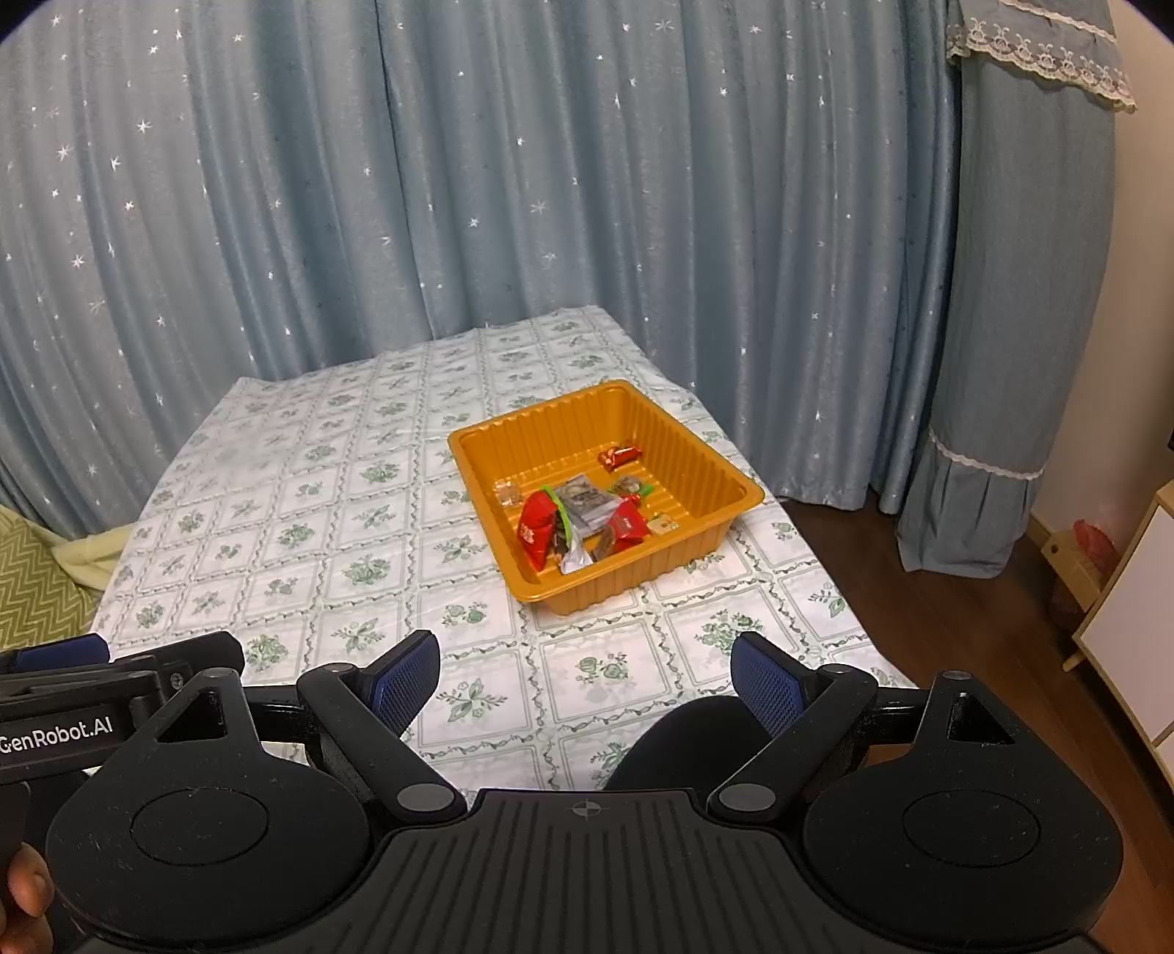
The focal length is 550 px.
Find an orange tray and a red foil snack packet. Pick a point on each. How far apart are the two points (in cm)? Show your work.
Orange tray: pixel (548, 442), depth ≈ 61.8 cm
Red foil snack packet: pixel (617, 455), depth ≈ 59.5 cm
Offset across the image ≈ 7.8 cm
Depth offset = 61.8 - 59.5 = 2.3 cm
Distance = sqrt(offset across the image^2 + depth offset^2) = sqrt(7.8^2 + 2.3^2) = 8.1 cm
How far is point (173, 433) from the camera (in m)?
1.00
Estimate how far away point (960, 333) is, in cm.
103.0
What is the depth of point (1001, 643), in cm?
114.2
